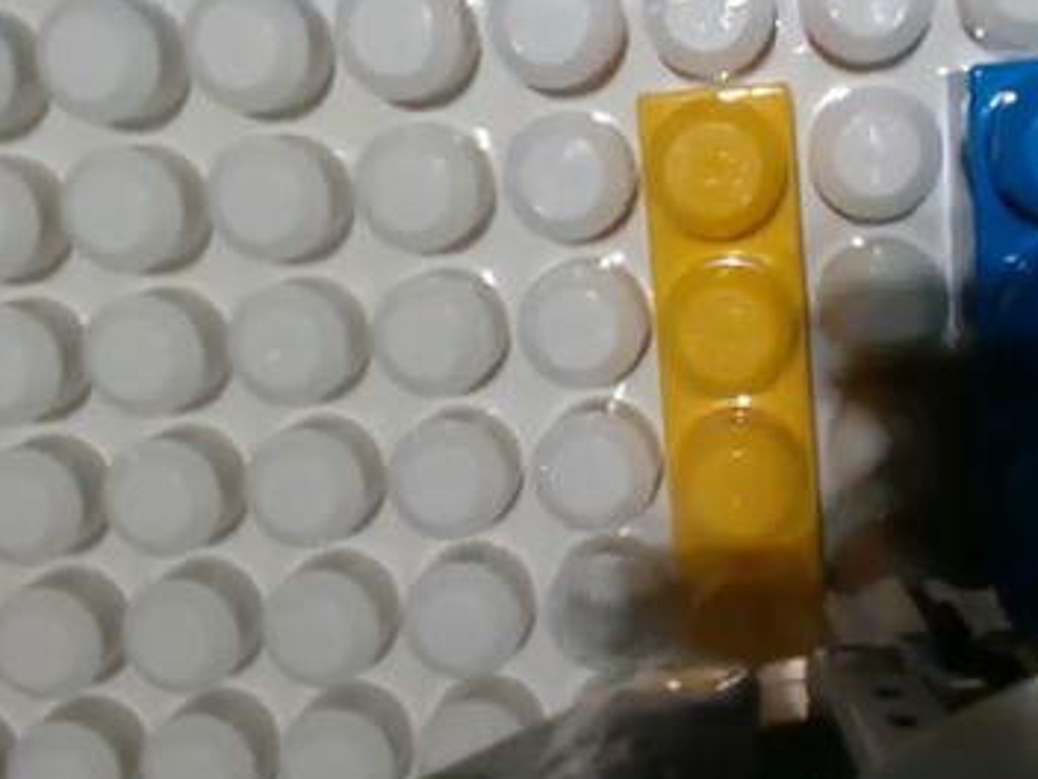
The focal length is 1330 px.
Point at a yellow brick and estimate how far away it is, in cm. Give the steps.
Location: (720, 134)
Endpoints: (663, 380), (810, 369)
Apparent size = sqrt((810 - 663)^2 + (380 - 369)^2) = 147 px
Real size ≈ 3.1 cm
Distance from the camera = focal length * real size / apparent size = 1330 * 3.1 / 147 = 28.0 cm
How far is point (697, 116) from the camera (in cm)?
26.1
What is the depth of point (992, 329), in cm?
24.9
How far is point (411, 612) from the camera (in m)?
0.299
